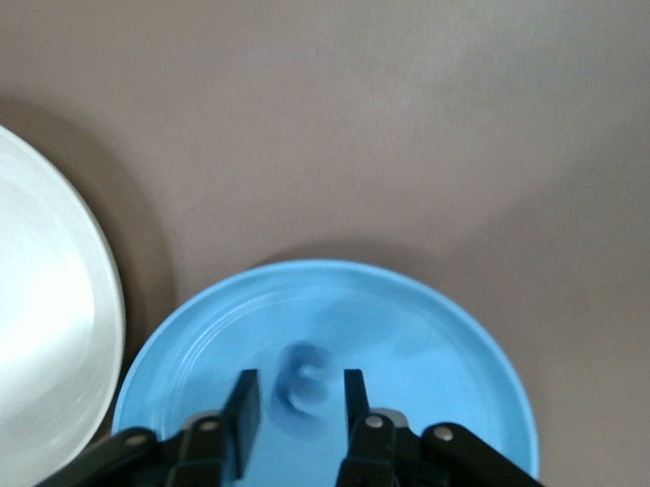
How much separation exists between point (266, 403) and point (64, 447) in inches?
4.07

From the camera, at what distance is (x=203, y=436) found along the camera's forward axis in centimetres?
11.0

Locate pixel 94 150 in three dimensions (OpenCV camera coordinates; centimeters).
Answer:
(-12.1, -4.9, 20.3)

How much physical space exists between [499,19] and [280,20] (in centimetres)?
10.5

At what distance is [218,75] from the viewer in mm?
195

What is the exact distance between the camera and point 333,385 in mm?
197

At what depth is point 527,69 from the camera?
7.37 inches

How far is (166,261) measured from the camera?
8.19 inches

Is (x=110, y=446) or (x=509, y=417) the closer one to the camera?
(x=110, y=446)

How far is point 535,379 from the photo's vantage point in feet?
0.676

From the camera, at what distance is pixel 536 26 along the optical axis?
7.27 inches

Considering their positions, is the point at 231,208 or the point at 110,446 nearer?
the point at 110,446

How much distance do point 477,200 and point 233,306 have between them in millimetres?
130

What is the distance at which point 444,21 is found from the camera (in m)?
0.186

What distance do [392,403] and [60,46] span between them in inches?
9.72

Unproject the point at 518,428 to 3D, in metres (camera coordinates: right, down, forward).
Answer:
(0.088, 0.084, 0.178)

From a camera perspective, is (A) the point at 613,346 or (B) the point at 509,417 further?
(A) the point at 613,346

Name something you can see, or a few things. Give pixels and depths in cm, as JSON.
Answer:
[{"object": "blurred blue letter", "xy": [304, 381], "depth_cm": 19.7}]
